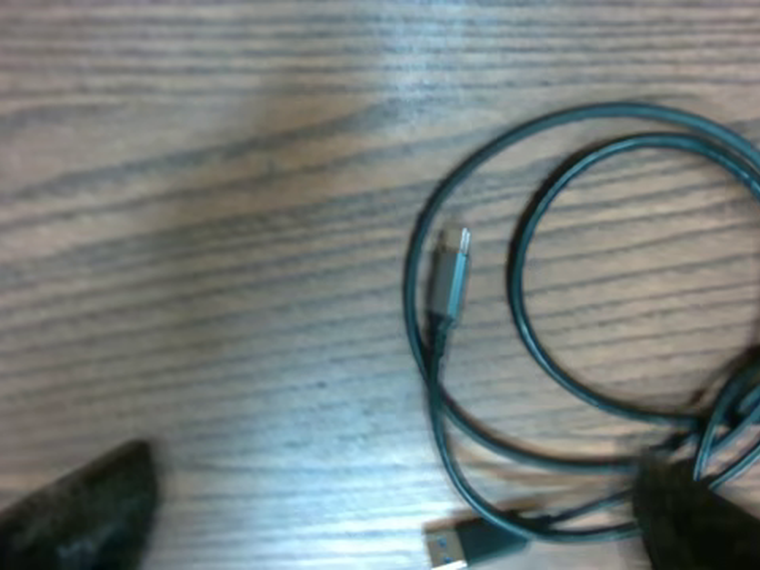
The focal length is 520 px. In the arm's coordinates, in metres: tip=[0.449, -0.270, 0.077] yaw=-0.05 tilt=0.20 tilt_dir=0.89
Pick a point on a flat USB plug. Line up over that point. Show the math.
Flat USB plug: pixel (463, 543)
Spot straight below the gripper: (366, 318)
Gap right in the image ≈ 0.038 m
Gap up in the image ≈ -0.094 m
Image right, in the arm's axes = (cos(yaw), sin(yaw)) = (cos(-0.05), sin(-0.05)) = (0.999, -0.050)
Image up, in the arm's axes = (-sin(yaw), cos(yaw)) = (0.050, 0.999)
Move = gap right × image right + gap up × image up = 0.038 × (0.999, -0.050) + (-0.094) × (0.050, 0.999) = (0.033, -0.096) m
Target = tip + move = (0.449, -0.270) + (0.033, -0.096) = (0.482, -0.366) m
Distance to move = √(0.033² + (-0.096)²) = 0.102 m
Lined up already (within 0.02 m)? 0.102 ≥ 0.02, so no
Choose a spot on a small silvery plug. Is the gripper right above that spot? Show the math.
Small silvery plug: pixel (452, 274)
Spot straight below the gripper: (366, 318)
Gap right in the image ≈ 0.027 m
Gap up in the image ≈ 0.016 m
Image right, in the arm's axes = (cos(yaw), sin(yaw)) = (cos(-0.05), sin(-0.05)) = (0.999, -0.050)
Image up, in the arm's axes = (-sin(yaw), cos(yaw)) = (0.050, 0.999)
Move = gap right × image right + gap up × image up = 0.027 × (0.999, -0.050) + 0.016 × (0.050, 0.999) = (0.028, 0.015) m
Target = tip + move = (0.449, -0.270) + (0.028, 0.015) = (0.477, -0.255) m
Distance to move = √(0.028² + 0.015²) = 0.032 m
Lined up (within 0.02 m)? 0.032 ≥ 0.02, so no
